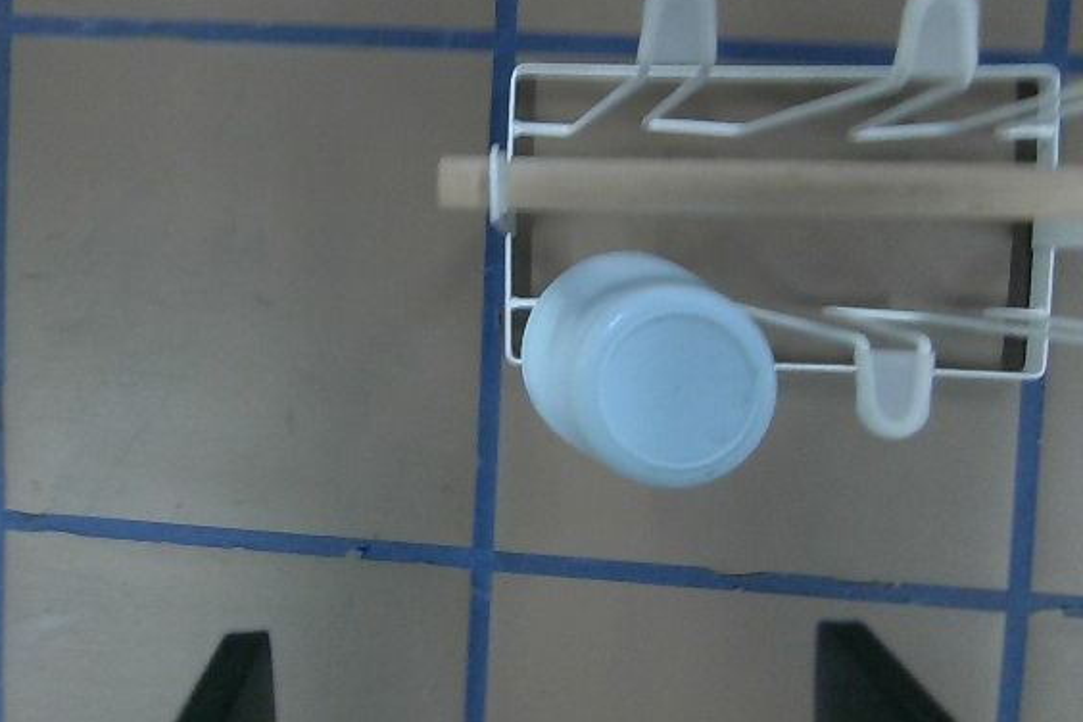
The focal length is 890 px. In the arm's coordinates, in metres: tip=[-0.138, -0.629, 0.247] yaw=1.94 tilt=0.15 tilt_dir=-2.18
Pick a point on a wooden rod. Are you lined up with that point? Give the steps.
Wooden rod: at (548, 185)
Where the gripper would land: (547, 457)
Gap right in the picture ≈ 0.004 m
Gap up in the picture ≈ 0.093 m
Picture right, in the arm's axes = (cos(yaw), sin(yaw)) = (cos(1.94), sin(1.94)) = (-0.361, 0.933)
Picture up, in the arm's axes = (-sin(yaw), cos(yaw)) = (-0.933, -0.361)
Move = gap right × picture right + gap up × picture up = 0.004 × (-0.361, 0.933) + 0.093 × (-0.933, -0.361) = (-0.088, -0.030) m
New position = tip + move = (-0.138, -0.629) + (-0.088, -0.030) = (-0.226, -0.659) m
Length of the move = √((-0.088)² + (-0.030)²) = 0.093 m
Lined up (within 0.02 m)? 0.093 ≥ 0.02, so no
